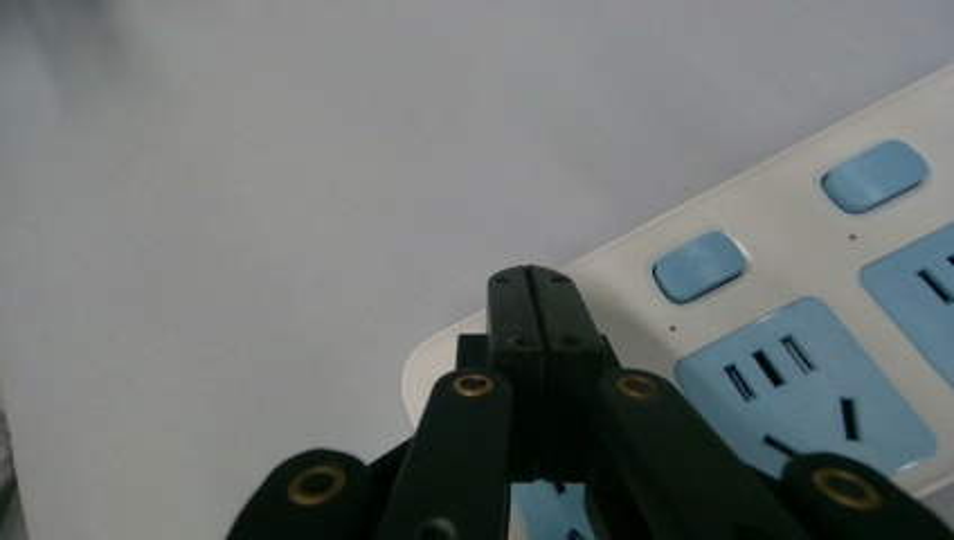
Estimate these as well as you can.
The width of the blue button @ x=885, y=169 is 11 mm.
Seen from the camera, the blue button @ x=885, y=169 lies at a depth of 104 mm.
